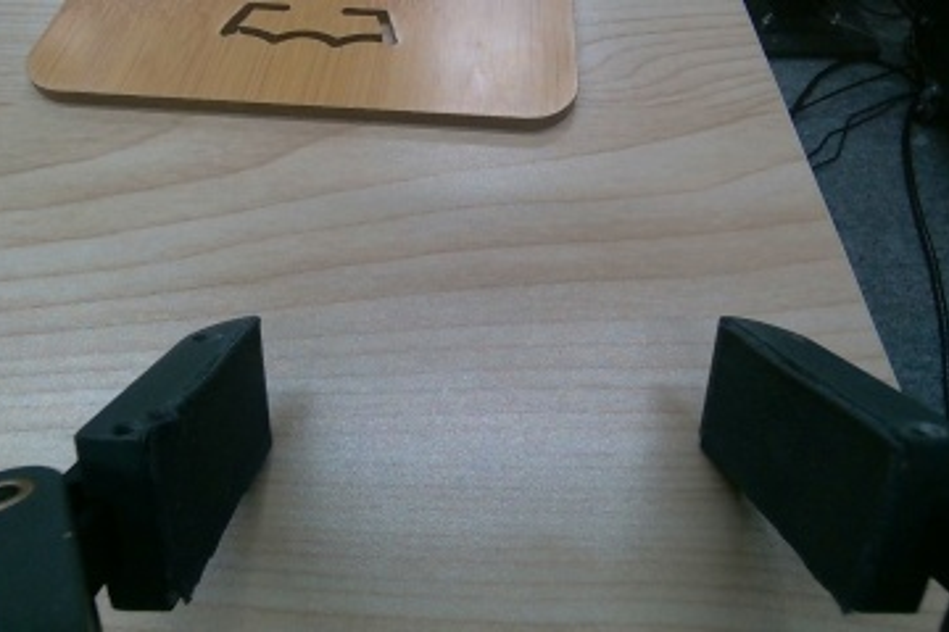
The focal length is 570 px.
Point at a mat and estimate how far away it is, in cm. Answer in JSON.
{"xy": [317, 46], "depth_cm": 14.9}
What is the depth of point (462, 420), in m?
0.105
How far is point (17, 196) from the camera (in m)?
0.130
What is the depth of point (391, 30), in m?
0.151
